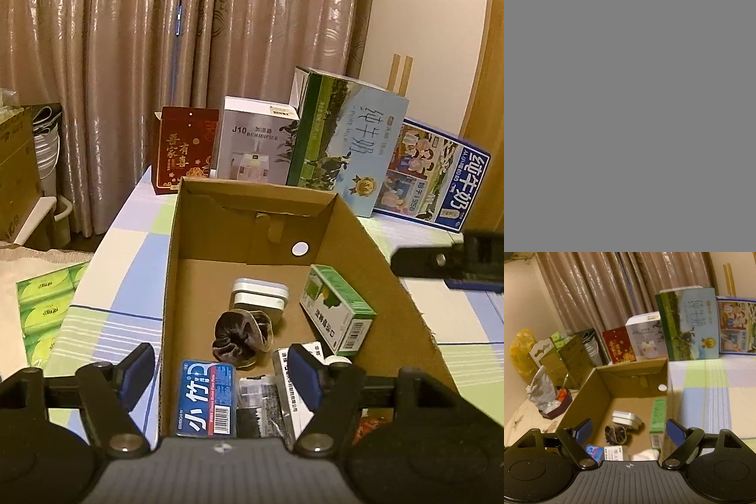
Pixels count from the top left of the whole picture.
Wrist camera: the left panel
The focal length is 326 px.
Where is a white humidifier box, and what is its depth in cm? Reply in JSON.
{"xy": [257, 139], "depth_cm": 54.0}
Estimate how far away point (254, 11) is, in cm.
106.1
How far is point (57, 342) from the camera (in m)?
0.333
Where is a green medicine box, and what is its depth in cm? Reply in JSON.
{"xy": [337, 312], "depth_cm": 32.3}
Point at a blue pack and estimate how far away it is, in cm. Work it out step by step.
Location: (204, 400)
Opposite edges: (177, 397), (235, 400)
Span in pixels = √((235 − 177)² + (400 − 397)²) = 58 px
Real span ≈ 5.0 cm
Distance from the camera = focal length × real span ÷ span in pixels = 326 × 5.0 ÷ 58 = 28.1 cm
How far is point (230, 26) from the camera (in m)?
1.094
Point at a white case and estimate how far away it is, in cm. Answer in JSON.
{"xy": [259, 299], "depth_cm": 34.5}
